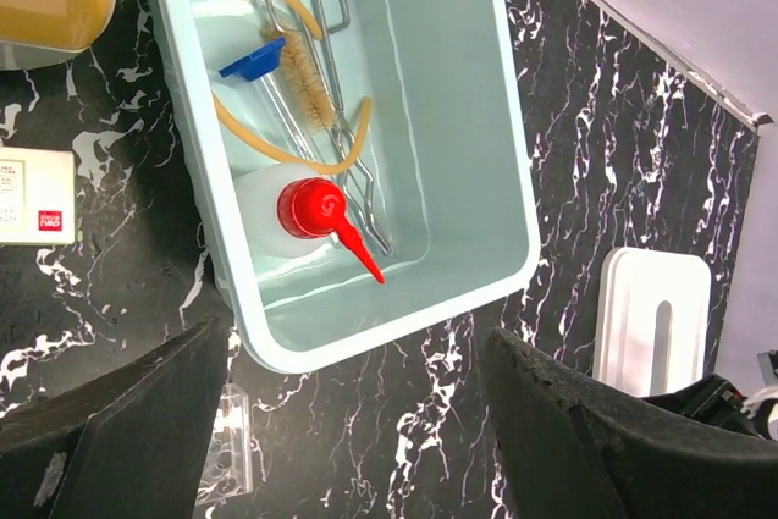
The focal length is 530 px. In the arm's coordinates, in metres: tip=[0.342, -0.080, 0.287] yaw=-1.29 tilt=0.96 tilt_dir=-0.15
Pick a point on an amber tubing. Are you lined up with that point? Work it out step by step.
Amber tubing: at (359, 142)
Spot straight below the gripper: (166, 282)
Gap right in the image ≈ 0.141 m
Gap up in the image ≈ 0.109 m
Image right, in the arm's axes = (cos(yaw), sin(yaw)) = (cos(-1.29), sin(-1.29)) = (0.277, -0.961)
Image up, in the arm's axes = (-sin(yaw), cos(yaw)) = (0.961, 0.277)
Move = gap right × image right + gap up × image up = 0.141 × (0.277, -0.961) + 0.109 × (0.961, 0.277) = (0.144, -0.105) m
Goal = tip + move = (0.342, -0.080) + (0.144, -0.105) = (0.486, -0.185) m
Length of the move = √(0.144² + (-0.105)²) = 0.178 m
Lined up (within 0.02 m)? 0.178 ≥ 0.02, so no
